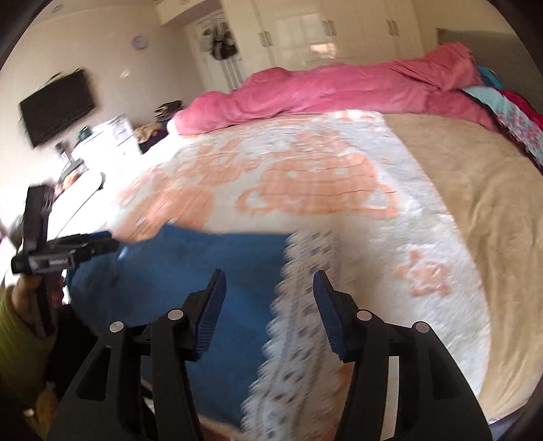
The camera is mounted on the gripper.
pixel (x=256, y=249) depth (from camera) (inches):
9.3
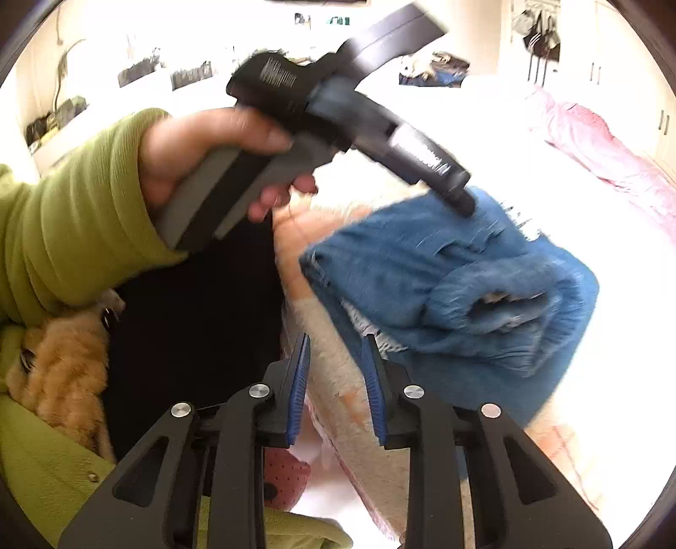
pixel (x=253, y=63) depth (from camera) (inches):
3.1
